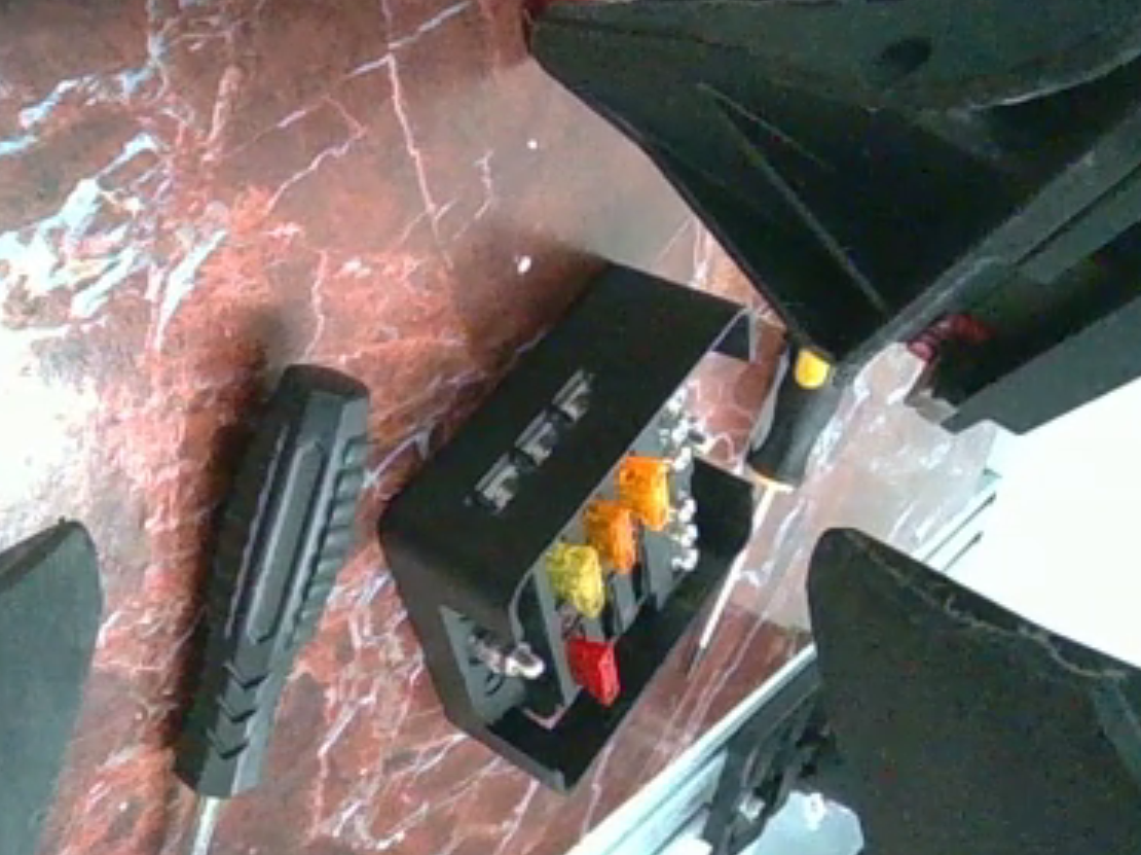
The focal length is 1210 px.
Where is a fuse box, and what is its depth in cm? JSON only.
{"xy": [565, 535], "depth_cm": 24.0}
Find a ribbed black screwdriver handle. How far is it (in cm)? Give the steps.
Position in the image: (300, 479)
Endpoints: (214, 566), (326, 600)
Apparent size = √((326 - 214)² + (600 - 566)²) = 117 px
Physical size ≈ 1.8 cm
Depth = focal length · physical size / apparent size = 1210 · 1.8 / 117 = 18.6 cm
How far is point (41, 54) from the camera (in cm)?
14.0
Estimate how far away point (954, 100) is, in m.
0.14
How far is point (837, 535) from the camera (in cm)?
13.8
